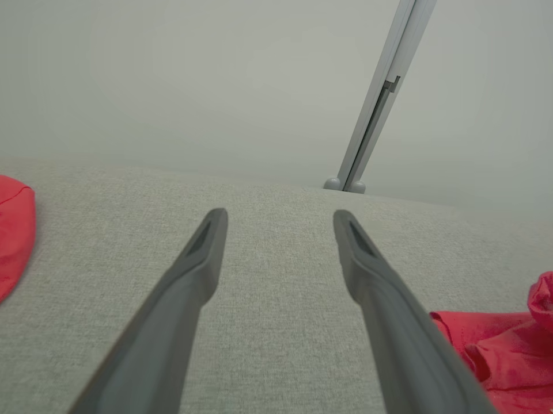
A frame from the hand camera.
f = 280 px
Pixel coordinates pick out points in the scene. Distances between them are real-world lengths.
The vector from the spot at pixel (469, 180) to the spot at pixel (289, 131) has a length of 52 cm.
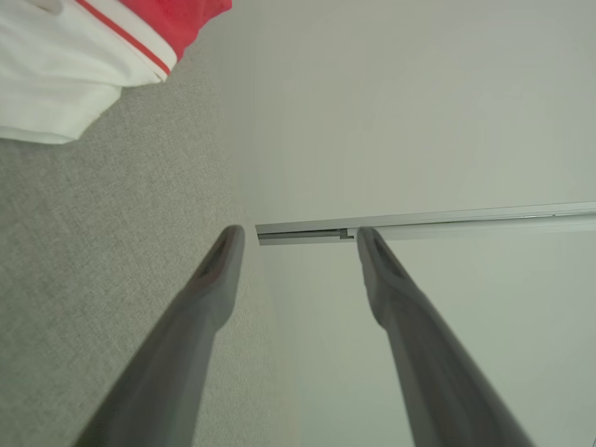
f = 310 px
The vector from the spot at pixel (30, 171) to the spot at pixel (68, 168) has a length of 2 cm.
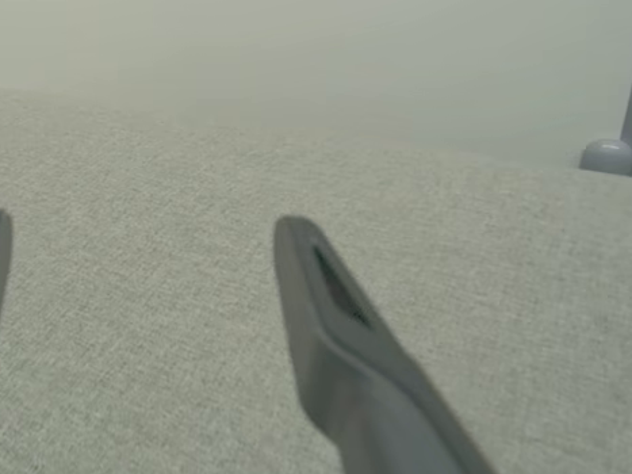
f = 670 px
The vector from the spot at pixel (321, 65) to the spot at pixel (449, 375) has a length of 52 cm.
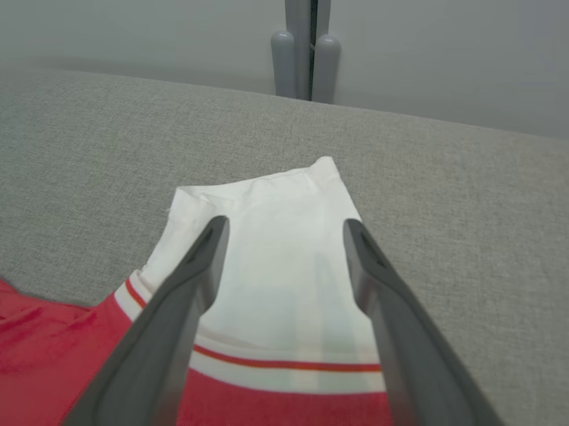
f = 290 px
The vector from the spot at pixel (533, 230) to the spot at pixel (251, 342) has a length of 18 cm.
